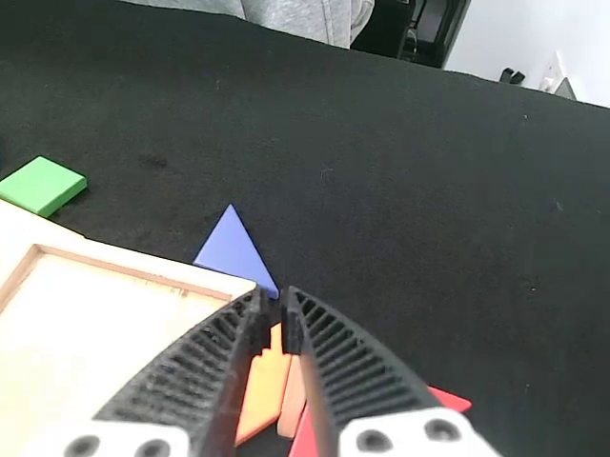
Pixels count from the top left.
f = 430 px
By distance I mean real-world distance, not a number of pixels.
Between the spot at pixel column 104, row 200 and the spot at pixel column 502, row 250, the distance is 0.226 m.
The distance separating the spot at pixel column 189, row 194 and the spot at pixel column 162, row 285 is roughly 0.061 m.
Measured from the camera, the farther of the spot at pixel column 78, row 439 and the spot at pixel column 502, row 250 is the spot at pixel column 502, row 250.
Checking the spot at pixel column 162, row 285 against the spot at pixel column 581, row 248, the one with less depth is the spot at pixel column 162, row 285.
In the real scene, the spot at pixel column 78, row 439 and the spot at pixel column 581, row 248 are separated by 0.272 m, point to point.
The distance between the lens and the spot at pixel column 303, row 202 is 0.255 m.
